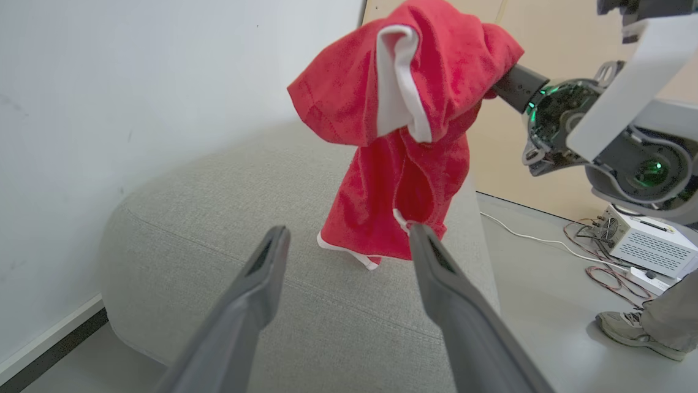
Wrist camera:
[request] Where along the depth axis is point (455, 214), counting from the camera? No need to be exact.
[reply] Close to 52 cm.
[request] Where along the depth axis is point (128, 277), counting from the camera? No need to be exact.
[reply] Close to 37 cm.
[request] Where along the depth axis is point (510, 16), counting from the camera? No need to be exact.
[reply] Close to 120 cm.
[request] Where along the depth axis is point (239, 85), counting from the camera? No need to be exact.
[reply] Close to 75 cm.
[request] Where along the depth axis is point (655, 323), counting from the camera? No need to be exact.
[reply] Close to 74 cm.
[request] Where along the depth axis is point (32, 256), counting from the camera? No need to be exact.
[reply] Close to 40 cm.
